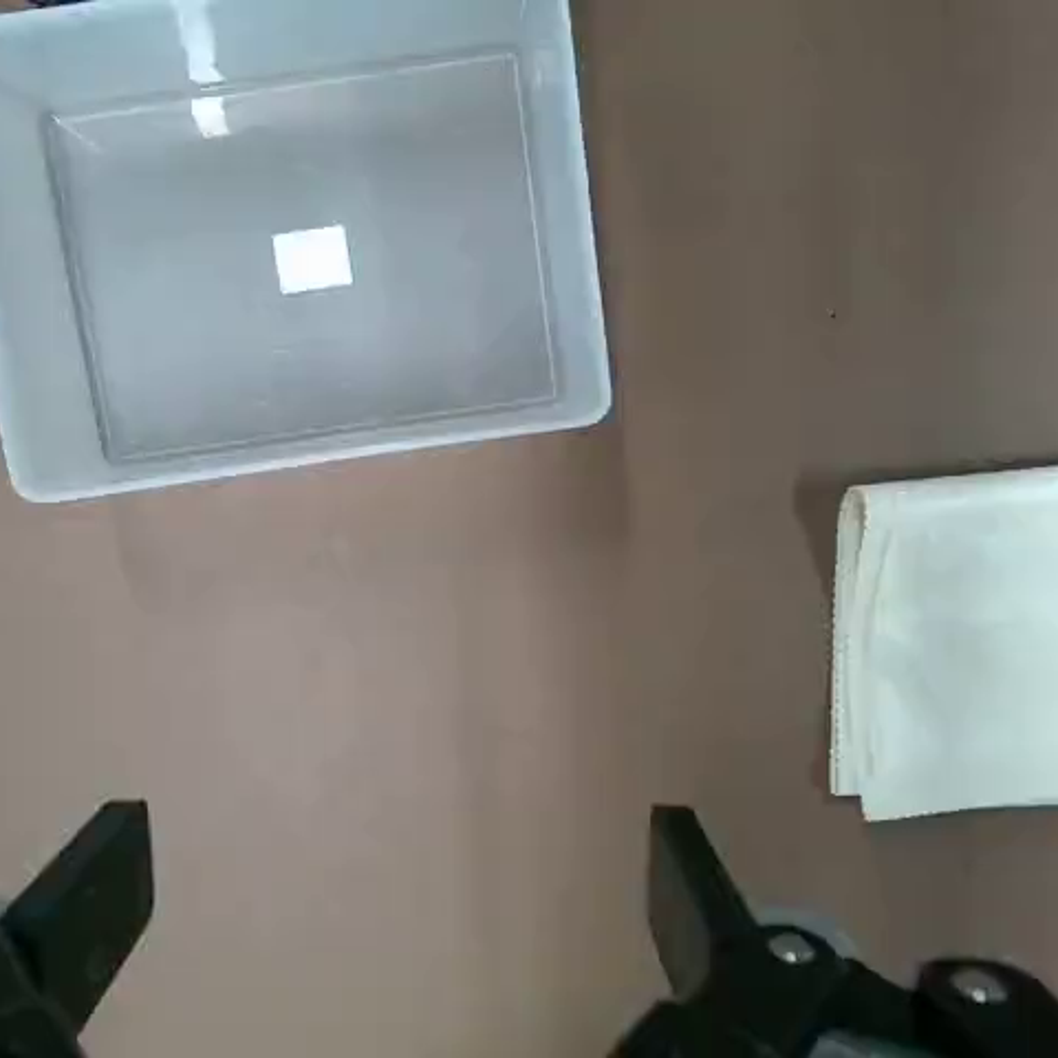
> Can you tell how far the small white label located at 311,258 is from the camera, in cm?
It's about 53.6 cm away.
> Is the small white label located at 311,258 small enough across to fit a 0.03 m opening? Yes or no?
no
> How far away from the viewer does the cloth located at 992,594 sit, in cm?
It's about 55.3 cm away.
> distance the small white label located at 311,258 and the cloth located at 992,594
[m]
The distance is about 0.489 m.
